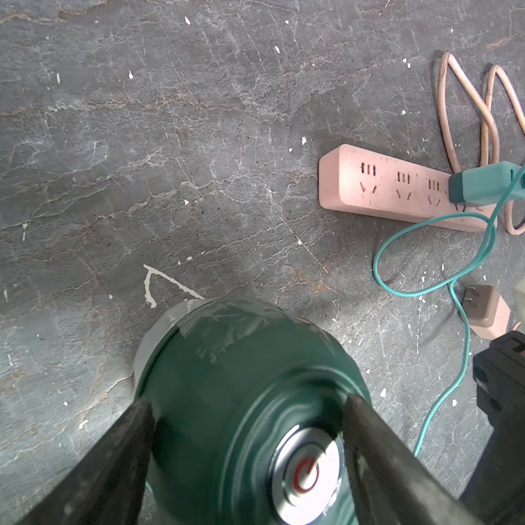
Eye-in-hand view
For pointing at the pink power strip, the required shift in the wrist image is up.
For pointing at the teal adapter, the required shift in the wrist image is up.
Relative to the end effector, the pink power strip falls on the right.
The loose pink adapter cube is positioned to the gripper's right.
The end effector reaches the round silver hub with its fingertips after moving 1.7 centimeters right, 0.5 centimeters down and 1.3 centimeters back.
